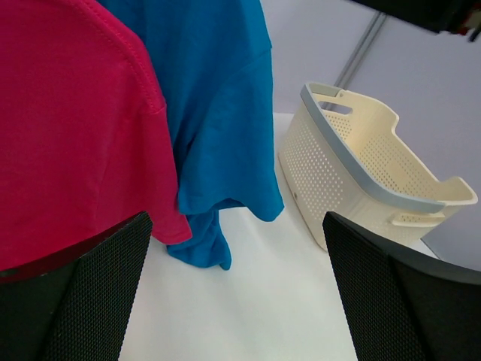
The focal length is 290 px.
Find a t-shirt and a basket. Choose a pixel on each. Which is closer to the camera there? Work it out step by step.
T-shirt: pixel (87, 158), depth ≈ 26.1 cm
Basket: pixel (346, 163), depth ≈ 49.3 cm
Depths: 26.1 < 49.3
Closer: t-shirt
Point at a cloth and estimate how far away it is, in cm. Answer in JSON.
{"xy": [209, 47], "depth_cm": 25.0}
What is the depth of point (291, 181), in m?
0.670
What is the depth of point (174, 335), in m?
0.380
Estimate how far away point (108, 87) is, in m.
0.225
